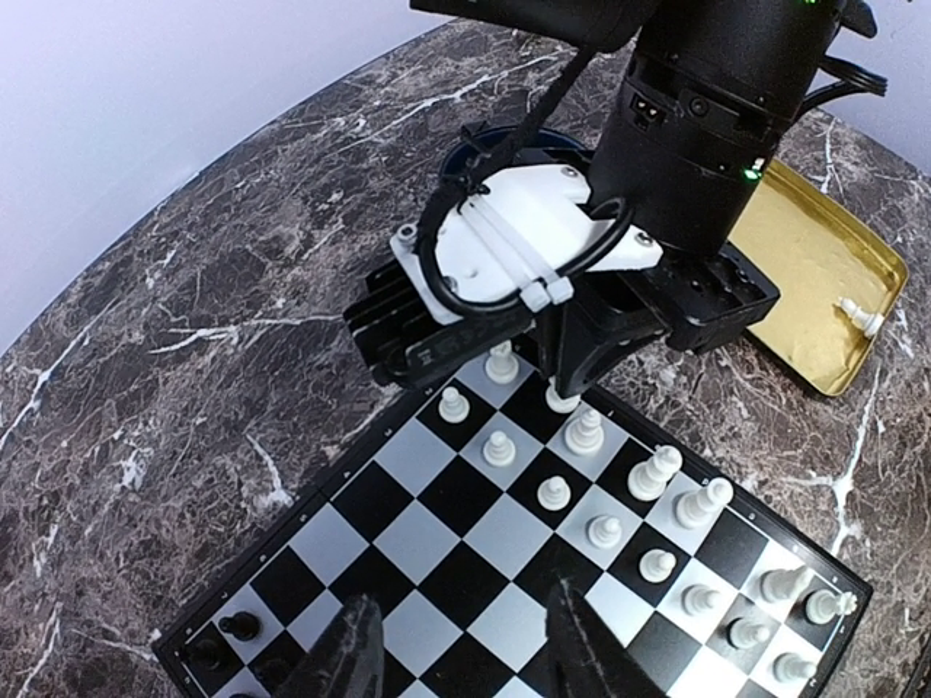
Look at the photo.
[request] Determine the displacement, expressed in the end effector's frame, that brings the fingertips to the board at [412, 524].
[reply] Left: 2.3 cm, then down: 8.7 cm, then forward: 11.9 cm.
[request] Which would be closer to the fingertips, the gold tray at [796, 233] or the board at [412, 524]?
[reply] The board.
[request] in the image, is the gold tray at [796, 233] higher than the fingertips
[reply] Yes.
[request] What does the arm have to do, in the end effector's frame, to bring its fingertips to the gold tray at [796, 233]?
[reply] Right: 26.3 cm, then up: 4.1 cm, then forward: 26.7 cm.
